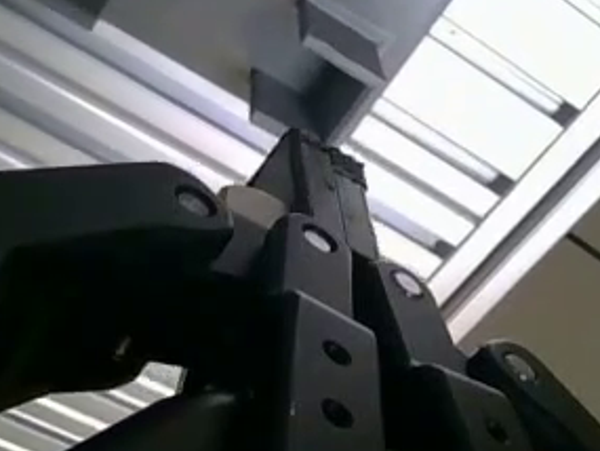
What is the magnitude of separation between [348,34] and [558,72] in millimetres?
92

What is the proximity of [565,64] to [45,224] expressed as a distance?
0.283 m

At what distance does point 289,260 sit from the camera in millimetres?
108

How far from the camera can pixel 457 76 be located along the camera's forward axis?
1.089ft

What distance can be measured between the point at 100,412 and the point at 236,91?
0.195m

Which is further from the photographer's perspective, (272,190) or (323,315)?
(272,190)

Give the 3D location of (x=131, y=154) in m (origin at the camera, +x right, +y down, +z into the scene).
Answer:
(-0.071, -0.030, 0.347)

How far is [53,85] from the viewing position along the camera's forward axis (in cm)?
32.8

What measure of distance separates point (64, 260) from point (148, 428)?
2.2cm

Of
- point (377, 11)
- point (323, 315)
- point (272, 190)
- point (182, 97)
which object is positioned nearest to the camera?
point (323, 315)

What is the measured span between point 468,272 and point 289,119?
0.434ft

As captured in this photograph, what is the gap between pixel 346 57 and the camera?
27.9 cm

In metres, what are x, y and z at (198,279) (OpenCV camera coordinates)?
(-0.013, 0.007, 0.107)

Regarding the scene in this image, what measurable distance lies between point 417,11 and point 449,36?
0.84 inches

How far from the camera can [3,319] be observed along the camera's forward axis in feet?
0.291

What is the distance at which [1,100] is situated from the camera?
33.0 cm

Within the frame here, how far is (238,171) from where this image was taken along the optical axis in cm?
35.1

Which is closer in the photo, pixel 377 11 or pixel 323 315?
pixel 323 315

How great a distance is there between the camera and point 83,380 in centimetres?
10.3

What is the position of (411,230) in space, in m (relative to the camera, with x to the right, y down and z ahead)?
(0.049, 0.002, 0.371)

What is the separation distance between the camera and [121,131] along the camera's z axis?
340 mm

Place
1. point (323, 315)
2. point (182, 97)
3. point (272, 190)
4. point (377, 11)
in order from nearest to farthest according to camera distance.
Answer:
1. point (323, 315)
2. point (272, 190)
3. point (377, 11)
4. point (182, 97)

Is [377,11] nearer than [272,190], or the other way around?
[272,190]
